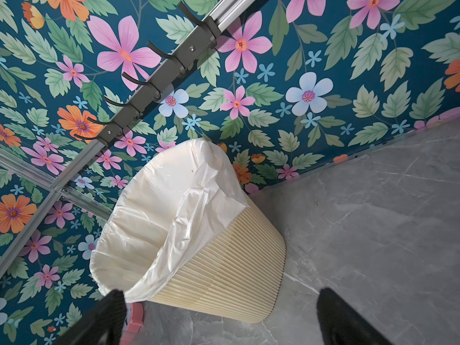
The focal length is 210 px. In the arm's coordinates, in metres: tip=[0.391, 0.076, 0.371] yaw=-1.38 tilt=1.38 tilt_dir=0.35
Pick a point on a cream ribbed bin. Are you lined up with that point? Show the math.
Cream ribbed bin: pixel (229, 274)
Where the gripper would land, going straight down: below the image
Gap right in the image ~ -0.122 m
Gap up in the image ~ 0.119 m
Image right, in the arm's axes = (cos(yaw), sin(yaw)) = (cos(-1.38), sin(-1.38)) = (0.190, -0.982)
Image up, in the arm's axes = (-sin(yaw), cos(yaw)) = (0.982, 0.190)
Move = gap right * image right + gap up * image up = -0.122 * (0.190, -0.982) + 0.119 * (0.982, 0.190) = (0.094, 0.142) m
New position = tip + move = (0.391, 0.076) + (0.094, 0.142) = (0.485, 0.218) m
Distance to move = sqrt(0.094**2 + 0.142**2) = 0.170 m
Lined up (within 0.02 m)? 0.170 >= 0.02, so no
